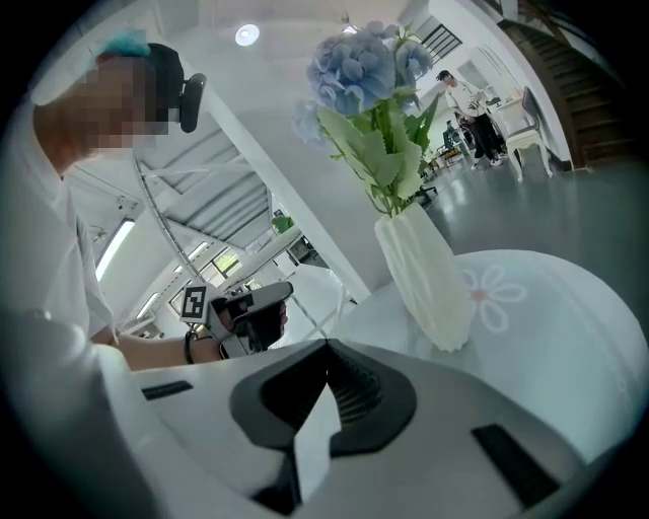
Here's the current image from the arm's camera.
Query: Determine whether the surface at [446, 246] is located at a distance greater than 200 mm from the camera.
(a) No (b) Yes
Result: a
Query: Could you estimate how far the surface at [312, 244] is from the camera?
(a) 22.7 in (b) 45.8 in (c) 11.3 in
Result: a
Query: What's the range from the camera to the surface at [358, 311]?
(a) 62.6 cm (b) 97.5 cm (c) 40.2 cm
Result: c
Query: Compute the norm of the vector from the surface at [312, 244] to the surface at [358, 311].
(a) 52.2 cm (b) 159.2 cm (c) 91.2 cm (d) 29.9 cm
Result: d
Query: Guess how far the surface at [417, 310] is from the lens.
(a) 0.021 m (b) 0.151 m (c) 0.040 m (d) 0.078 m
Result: b
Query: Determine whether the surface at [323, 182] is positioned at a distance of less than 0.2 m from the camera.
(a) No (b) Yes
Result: a
